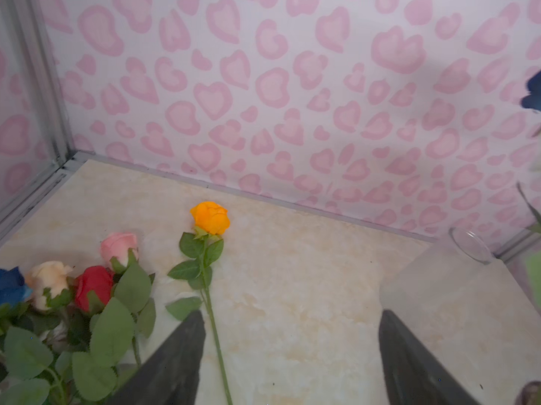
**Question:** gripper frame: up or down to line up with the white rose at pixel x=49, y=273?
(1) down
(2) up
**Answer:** (1) down

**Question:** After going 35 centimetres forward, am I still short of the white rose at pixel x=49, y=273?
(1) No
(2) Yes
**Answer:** (1) No

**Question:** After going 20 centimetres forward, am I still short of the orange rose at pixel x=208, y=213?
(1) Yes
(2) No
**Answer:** (1) Yes

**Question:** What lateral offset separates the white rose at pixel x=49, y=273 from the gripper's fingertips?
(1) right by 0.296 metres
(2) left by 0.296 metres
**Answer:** (2) left by 0.296 metres

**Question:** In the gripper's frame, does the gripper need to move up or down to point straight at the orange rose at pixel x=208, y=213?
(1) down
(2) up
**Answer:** (1) down

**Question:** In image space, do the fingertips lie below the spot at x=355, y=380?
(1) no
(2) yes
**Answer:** (1) no

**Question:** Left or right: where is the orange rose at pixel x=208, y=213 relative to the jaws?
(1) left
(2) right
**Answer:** (1) left

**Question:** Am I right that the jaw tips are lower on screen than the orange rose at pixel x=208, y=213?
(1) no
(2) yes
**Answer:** (2) yes

